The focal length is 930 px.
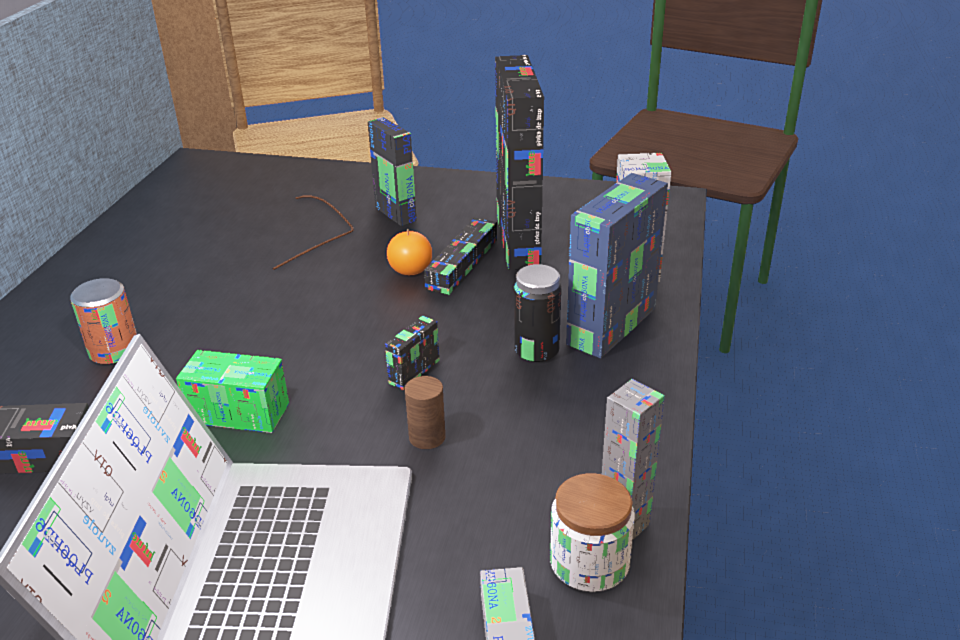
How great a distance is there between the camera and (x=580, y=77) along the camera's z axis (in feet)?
13.571

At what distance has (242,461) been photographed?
1.205m

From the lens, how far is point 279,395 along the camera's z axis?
1.262 meters

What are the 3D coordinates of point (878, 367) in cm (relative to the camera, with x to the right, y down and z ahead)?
(101.1, 12.0, 236.1)

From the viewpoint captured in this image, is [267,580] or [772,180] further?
[772,180]

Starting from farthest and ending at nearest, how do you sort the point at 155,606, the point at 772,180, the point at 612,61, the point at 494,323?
the point at 612,61 > the point at 772,180 > the point at 494,323 > the point at 155,606

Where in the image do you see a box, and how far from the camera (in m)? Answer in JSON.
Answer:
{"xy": [634, 445], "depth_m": 0.990}

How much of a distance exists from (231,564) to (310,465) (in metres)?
0.173

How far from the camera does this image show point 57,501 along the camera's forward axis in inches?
34.70

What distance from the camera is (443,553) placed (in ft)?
3.512

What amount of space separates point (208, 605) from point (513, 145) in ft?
2.672

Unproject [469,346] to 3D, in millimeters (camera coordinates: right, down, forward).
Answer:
(-16, 40, 1404)

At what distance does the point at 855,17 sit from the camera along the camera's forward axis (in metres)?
4.776

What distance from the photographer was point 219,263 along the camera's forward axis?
1.623 meters

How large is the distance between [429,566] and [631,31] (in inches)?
160.70

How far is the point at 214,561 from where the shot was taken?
1.051 m

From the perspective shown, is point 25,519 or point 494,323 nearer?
point 25,519

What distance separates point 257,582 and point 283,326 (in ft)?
1.704
